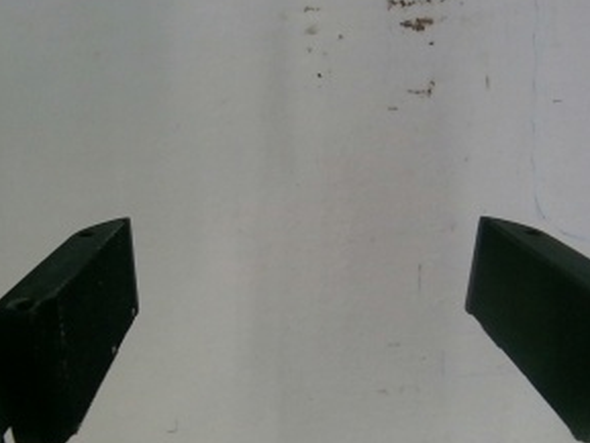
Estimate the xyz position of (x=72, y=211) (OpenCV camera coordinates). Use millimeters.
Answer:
(-113, -5, 218)

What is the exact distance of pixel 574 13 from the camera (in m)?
0.236

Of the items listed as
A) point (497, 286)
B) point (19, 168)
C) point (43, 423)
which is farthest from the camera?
point (19, 168)

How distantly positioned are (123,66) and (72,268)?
0.168 meters

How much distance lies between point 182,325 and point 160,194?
0.070 m

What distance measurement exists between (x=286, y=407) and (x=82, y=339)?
191 millimetres

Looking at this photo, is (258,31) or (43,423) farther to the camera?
(258,31)

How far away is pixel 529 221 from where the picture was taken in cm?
24.7

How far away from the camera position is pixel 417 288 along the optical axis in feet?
0.801

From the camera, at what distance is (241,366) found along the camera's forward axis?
0.780ft

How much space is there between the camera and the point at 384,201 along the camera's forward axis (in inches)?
9.30

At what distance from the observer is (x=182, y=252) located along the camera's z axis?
0.744 feet

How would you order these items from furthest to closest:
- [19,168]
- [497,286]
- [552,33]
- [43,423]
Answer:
[552,33]
[19,168]
[497,286]
[43,423]

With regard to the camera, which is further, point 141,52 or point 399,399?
point 399,399

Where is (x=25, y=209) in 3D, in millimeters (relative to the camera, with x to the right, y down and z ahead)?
(-137, -6, 215)

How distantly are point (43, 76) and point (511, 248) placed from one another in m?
0.217

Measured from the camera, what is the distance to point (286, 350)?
0.240 meters

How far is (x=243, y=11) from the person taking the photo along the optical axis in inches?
8.50

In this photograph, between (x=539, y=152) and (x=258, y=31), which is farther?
(x=539, y=152)

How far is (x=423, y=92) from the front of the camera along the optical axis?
232 mm

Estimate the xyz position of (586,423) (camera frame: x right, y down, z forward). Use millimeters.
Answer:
(47, 33, 76)

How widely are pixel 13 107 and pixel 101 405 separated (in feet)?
0.529

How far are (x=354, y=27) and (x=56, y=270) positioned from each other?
7.73 inches
